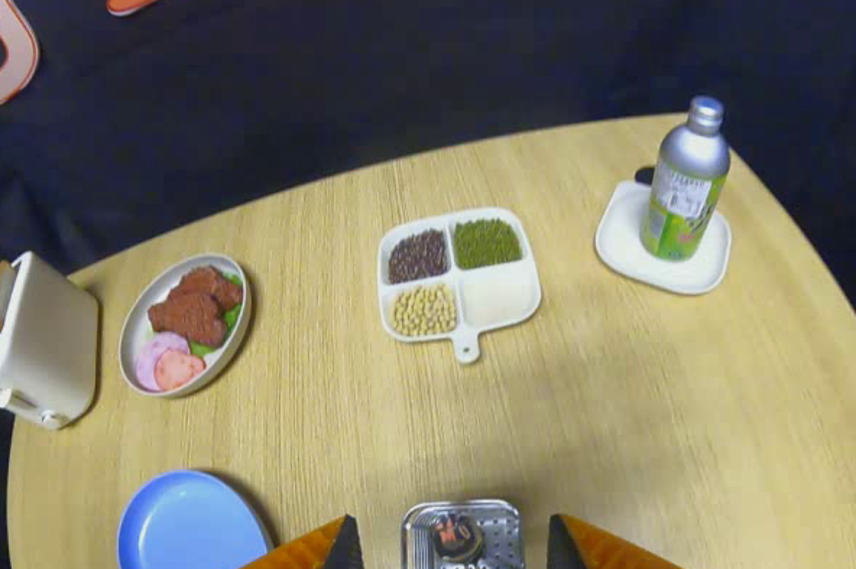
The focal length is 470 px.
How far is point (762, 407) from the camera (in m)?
0.34
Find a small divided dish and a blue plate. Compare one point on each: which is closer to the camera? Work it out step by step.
Small divided dish: pixel (495, 292), depth: about 44.3 cm
Blue plate: pixel (193, 533), depth: about 37.2 cm
Comparison: 37.2 < 44.3
Answer: blue plate
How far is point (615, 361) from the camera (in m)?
0.40
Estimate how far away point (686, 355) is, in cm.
38.3
